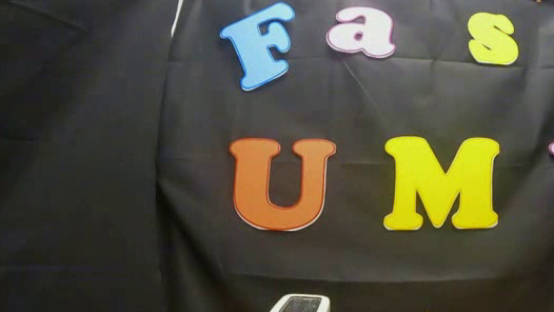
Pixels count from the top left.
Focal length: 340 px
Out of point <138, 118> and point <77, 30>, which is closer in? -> Pretty sure it's point <77, 30>.
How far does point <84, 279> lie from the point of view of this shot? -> 0.707 metres or so.
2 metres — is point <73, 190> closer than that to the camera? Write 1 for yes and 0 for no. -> 1
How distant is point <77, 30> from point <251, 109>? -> Roughly 0.612 metres in a straight line.
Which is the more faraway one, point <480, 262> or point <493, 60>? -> Point <493, 60> is deeper.
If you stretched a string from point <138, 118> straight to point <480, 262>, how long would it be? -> Approximately 1.108 metres.
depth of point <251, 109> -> It's about 1.052 metres away.
